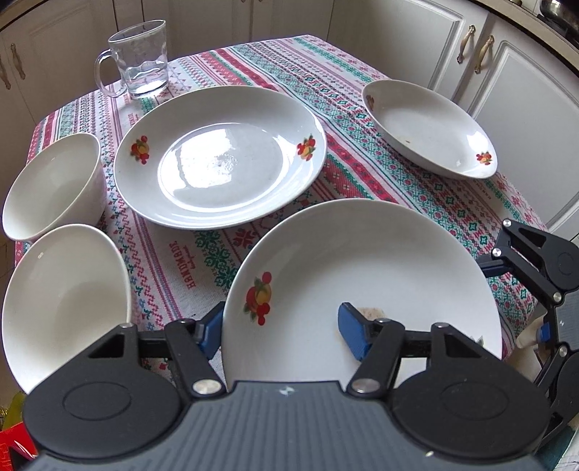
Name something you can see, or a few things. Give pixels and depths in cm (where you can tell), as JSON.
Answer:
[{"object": "large flat plate", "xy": [221, 156], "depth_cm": 23.5}, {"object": "glass mug", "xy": [139, 60]}, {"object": "white plate", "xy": [362, 275], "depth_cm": 17.2}, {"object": "deep plate", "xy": [431, 127], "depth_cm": 29.2}]

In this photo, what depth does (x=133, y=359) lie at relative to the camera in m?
0.07

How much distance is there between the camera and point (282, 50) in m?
0.38

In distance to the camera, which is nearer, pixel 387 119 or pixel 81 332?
pixel 81 332

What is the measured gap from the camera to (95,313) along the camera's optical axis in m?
0.15

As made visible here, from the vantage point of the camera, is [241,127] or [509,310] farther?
[241,127]

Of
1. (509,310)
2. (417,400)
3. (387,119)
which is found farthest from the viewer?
(387,119)

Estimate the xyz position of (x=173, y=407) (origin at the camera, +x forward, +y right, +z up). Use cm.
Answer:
(5.0, -2.6, -3.7)

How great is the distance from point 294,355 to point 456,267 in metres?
0.12

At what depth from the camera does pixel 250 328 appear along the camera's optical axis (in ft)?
0.47

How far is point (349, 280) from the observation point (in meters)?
0.17

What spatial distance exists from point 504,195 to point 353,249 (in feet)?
0.82

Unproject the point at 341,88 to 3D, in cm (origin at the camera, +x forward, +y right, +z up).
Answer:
(32.2, 7.4, 21.3)

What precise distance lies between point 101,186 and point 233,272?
0.13m

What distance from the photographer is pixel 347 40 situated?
85.6cm

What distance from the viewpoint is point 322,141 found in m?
0.21

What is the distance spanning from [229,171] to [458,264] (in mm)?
197

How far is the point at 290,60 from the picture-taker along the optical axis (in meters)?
0.36
